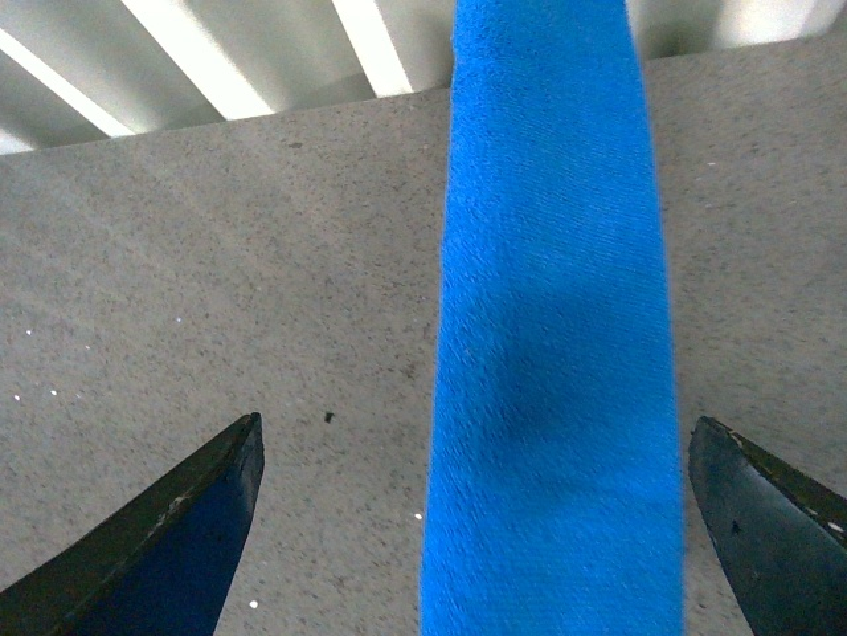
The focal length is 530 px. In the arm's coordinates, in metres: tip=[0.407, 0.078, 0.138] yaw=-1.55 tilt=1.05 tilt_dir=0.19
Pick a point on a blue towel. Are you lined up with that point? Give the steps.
Blue towel: at (553, 529)
Going straight down, the gripper lands at: (516, 509)
Gap right in the picture ≈ 0.011 m
Gap up in the picture ≈ -0.005 m
Picture right, in the arm's axes = (cos(yaw), sin(yaw)) = (cos(-1.55), sin(-1.55)) = (0.021, -1.000)
Picture up, in the arm's axes = (-sin(yaw), cos(yaw)) = (1.000, 0.021)
Move = gap right · picture right + gap up · picture up = 0.011 · (0.021, -1.000) + (-0.005) · (1.000, 0.021) = (-0.005, -0.011) m
New position = tip + move = (0.407, 0.078) + (-0.005, -0.011) = (0.402, 0.067) m
Length of the move = √((-0.005)² + (-0.011)²) = 0.012 m
Lined up (within 0.02 m)? 0.012 < 0.02, so yes
